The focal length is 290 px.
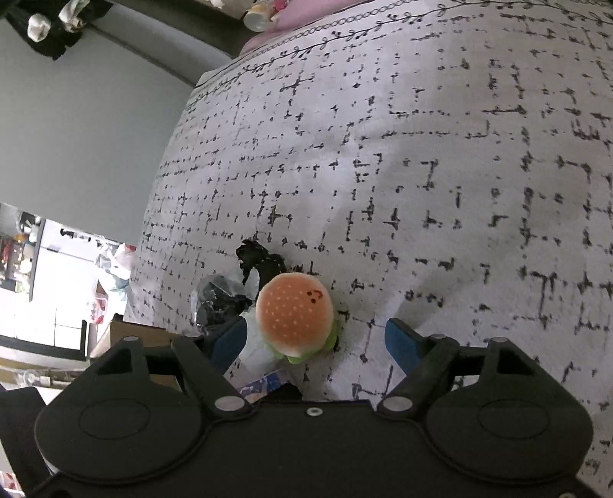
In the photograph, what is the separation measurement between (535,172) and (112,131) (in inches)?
58.87

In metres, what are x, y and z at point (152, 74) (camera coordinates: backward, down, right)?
(-1.077, -0.917, -0.829)

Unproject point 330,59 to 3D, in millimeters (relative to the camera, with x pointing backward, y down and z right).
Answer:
(-249, -202, 16)

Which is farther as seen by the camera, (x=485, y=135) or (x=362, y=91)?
(x=362, y=91)

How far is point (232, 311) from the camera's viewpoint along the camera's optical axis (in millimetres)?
213

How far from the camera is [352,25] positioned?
9.38 inches

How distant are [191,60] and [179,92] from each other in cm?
22.7

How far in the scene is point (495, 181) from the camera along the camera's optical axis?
13.4 centimetres

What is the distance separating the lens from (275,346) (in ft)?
0.53

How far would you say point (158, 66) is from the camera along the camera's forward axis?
1080 mm

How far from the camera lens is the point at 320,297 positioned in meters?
0.17

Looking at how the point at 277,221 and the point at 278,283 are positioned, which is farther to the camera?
the point at 277,221

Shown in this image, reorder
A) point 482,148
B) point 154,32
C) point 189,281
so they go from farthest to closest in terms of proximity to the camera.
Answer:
point 154,32
point 189,281
point 482,148

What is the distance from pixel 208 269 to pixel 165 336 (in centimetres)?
9.6

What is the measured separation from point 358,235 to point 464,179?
0.255 ft

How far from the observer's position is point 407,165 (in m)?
0.17

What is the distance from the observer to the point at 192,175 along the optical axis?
365mm

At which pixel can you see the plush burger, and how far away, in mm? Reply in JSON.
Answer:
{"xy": [295, 316], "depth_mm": 163}
